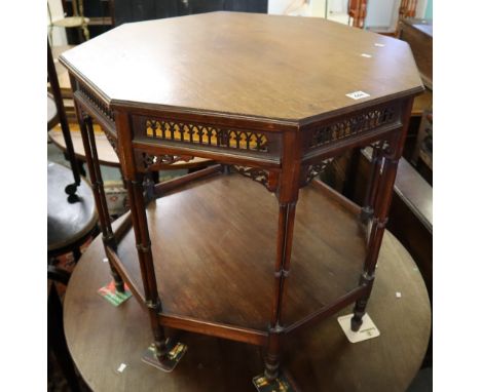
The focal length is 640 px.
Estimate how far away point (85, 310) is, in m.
1.920
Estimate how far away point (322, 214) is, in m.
2.079
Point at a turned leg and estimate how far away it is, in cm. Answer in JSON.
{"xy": [98, 191], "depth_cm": 177.7}
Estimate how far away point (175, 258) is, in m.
1.890
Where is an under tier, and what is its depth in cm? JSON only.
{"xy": [243, 251], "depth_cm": 192.6}
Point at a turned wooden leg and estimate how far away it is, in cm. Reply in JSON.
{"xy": [146, 264], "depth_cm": 158.3}
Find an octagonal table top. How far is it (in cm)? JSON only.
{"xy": [245, 65], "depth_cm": 155.3}
